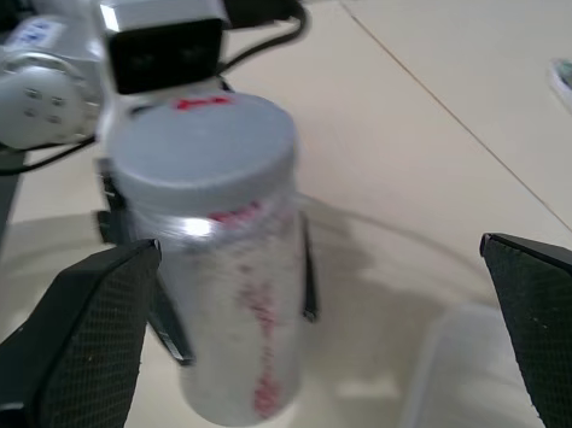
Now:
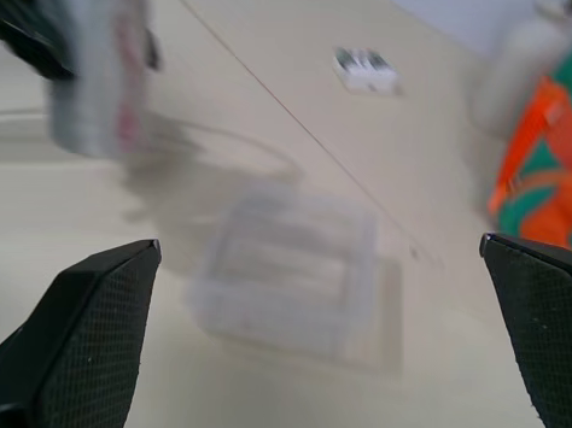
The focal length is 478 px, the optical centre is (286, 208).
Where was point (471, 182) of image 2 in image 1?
out of view
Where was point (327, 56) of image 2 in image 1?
[542, 71]
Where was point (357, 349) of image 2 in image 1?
out of view
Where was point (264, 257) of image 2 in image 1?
[485, 400]
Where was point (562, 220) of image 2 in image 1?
out of view
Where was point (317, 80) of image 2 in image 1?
[531, 106]
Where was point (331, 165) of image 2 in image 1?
[567, 240]
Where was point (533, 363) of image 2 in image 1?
on the gripper
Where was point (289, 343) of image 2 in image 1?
out of view
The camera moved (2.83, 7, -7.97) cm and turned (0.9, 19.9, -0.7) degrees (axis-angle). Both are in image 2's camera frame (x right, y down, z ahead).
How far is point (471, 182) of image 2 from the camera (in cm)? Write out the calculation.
In image 1: out of view, so can't triangulate
Estimated depth ~ 46.7 cm
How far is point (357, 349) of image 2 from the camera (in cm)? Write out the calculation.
In image 1: out of view, so can't triangulate
Estimated depth ~ 29.7 cm
